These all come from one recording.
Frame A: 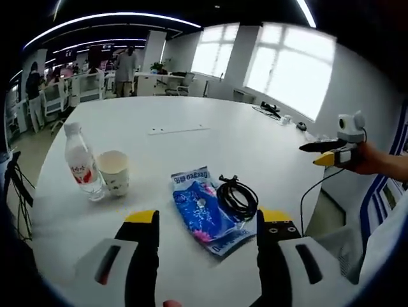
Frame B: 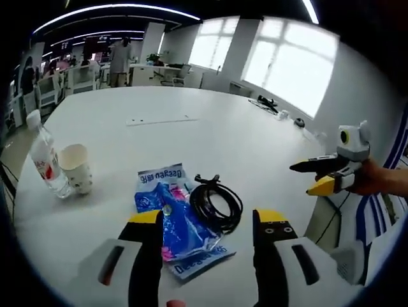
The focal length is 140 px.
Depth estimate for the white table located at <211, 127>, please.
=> 1.8 feet.
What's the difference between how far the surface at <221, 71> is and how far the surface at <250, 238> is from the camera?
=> 8.9 feet.
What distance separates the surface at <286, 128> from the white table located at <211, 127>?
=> 2.6 feet.
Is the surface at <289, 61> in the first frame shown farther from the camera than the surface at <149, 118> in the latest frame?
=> Yes.
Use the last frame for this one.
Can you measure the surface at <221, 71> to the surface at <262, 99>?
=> 6.4 feet.
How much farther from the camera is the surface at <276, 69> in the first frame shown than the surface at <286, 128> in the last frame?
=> 3.5 feet.
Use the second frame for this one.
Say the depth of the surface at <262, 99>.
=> 5.1 feet.
